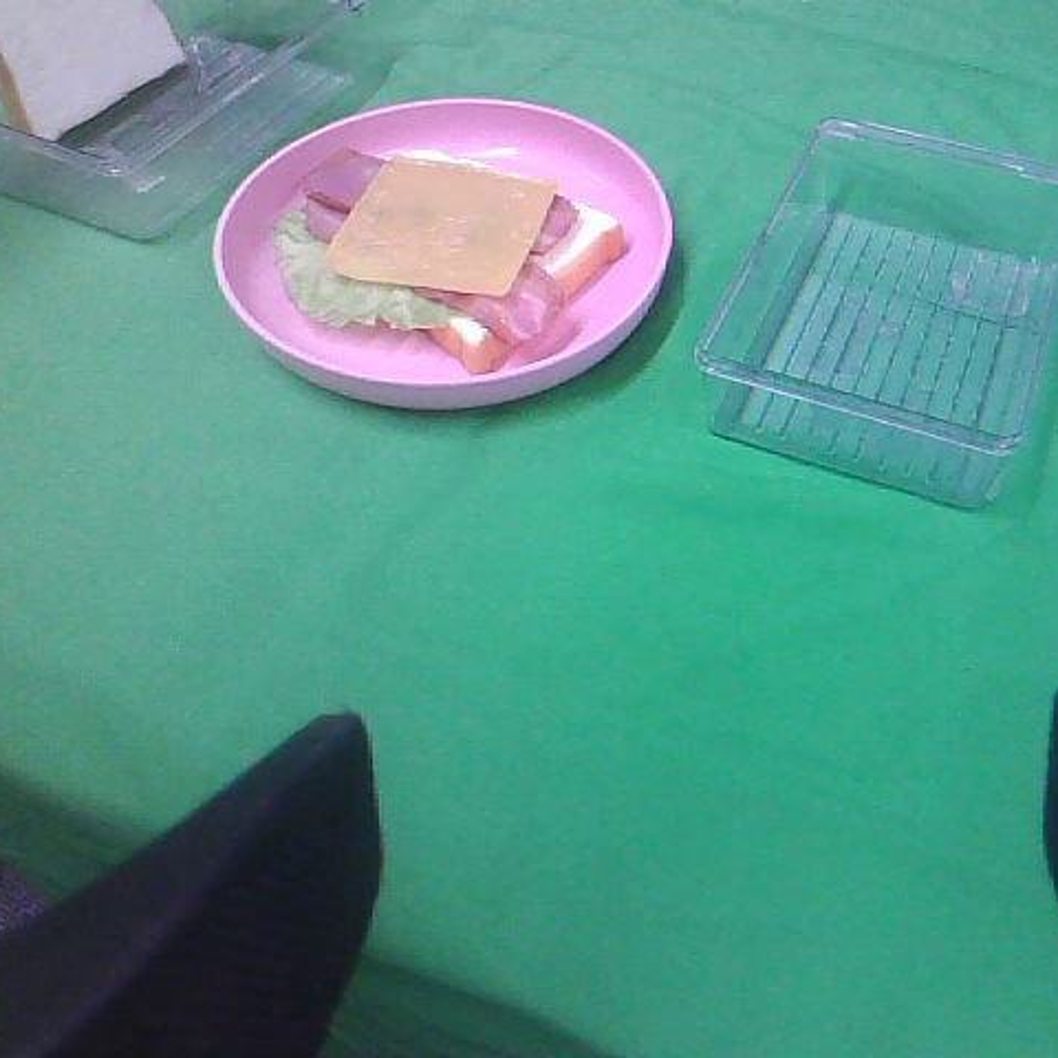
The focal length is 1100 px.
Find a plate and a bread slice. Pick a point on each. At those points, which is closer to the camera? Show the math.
Plate: at (380, 364), depth ≈ 48.0 cm
Bread slice: at (67, 56), depth ≈ 57.6 cm
Compare the depths: 48.0 < 57.6
Closer to the camera: plate
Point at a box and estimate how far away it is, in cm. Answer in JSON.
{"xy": [876, 347], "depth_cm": 51.0}
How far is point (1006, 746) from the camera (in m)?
0.383
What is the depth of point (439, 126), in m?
0.576
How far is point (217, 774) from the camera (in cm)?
36.8
